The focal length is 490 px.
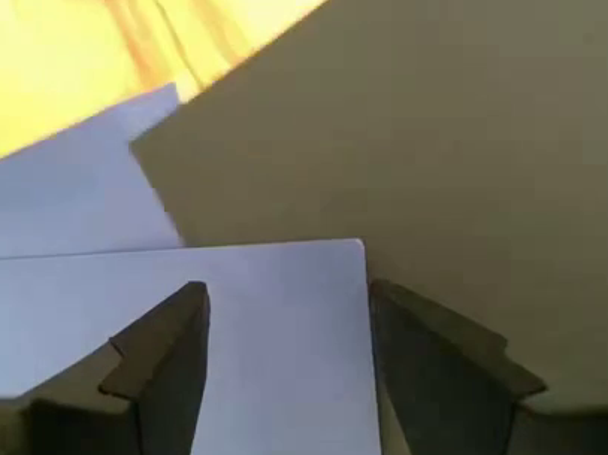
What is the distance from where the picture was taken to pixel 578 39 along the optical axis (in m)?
0.117

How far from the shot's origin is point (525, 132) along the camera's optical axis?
0.385 feet

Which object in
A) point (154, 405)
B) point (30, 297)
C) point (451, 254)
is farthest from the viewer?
point (30, 297)

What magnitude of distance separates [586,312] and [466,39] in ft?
0.225

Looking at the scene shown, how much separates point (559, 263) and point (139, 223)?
0.105 meters

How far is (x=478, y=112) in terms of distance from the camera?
120mm

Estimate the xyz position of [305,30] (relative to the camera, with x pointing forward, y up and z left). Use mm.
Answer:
(130, 53, 0)

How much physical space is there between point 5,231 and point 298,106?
99 millimetres

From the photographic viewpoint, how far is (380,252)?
4.74 inches

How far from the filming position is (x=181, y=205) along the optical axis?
0.432 ft

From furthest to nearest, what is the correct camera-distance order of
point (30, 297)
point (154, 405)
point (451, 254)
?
point (30, 297) → point (451, 254) → point (154, 405)

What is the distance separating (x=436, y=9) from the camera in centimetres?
12.4

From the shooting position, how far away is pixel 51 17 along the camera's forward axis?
0.483 feet

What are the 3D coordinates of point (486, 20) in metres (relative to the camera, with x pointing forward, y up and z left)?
(0.121, 0.050, -0.044)

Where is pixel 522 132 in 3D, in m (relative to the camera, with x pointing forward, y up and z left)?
(0.117, 0.022, -0.050)

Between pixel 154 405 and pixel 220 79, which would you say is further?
pixel 220 79

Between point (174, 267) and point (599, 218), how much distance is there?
4.03 inches

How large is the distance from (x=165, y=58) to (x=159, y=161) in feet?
0.101

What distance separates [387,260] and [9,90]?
13.1cm

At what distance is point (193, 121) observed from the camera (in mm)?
134

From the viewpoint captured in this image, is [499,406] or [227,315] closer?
[499,406]

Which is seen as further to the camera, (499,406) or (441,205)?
(441,205)

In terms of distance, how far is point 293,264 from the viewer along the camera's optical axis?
124 millimetres
